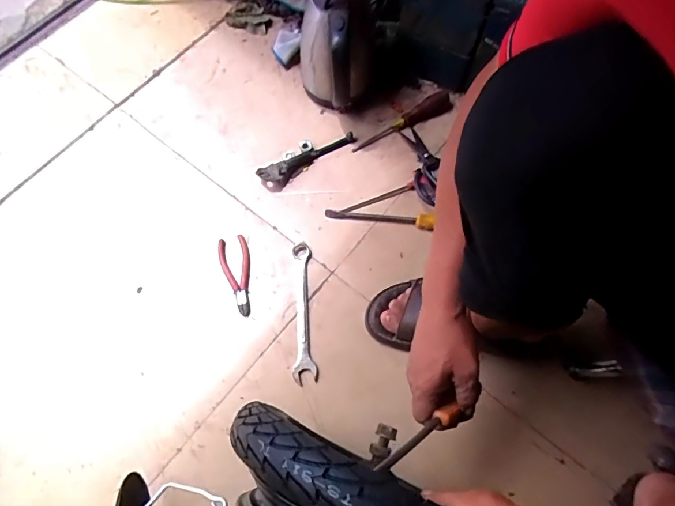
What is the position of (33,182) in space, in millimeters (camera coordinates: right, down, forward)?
(-587, -136, 830)

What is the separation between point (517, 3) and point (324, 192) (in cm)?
46.0

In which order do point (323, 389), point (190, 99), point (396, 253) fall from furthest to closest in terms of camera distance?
point (190, 99), point (396, 253), point (323, 389)

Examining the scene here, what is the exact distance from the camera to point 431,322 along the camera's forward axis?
0.502 m

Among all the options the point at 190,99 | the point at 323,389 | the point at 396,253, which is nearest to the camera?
the point at 323,389

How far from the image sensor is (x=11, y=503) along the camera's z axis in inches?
25.27

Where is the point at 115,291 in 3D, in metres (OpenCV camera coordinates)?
(-0.386, 0.068, 0.748)

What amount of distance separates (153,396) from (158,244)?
10.36 inches

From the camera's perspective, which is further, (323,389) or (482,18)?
(482,18)

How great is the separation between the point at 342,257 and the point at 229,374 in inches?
10.84

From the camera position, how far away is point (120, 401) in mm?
686

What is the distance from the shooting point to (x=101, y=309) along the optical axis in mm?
749

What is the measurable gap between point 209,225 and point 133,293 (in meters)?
0.176

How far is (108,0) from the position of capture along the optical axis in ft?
3.428

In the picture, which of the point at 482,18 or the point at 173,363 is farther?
the point at 482,18

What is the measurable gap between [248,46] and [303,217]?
0.475m

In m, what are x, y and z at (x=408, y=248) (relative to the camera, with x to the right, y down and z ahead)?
(0.128, -0.009, 0.776)

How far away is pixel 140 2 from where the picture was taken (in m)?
1.038

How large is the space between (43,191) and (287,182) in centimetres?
46.8

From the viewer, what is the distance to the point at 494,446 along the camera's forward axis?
682 mm

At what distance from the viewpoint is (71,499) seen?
0.644 metres

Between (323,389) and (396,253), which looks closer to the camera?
(323,389)

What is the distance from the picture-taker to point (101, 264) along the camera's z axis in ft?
2.500
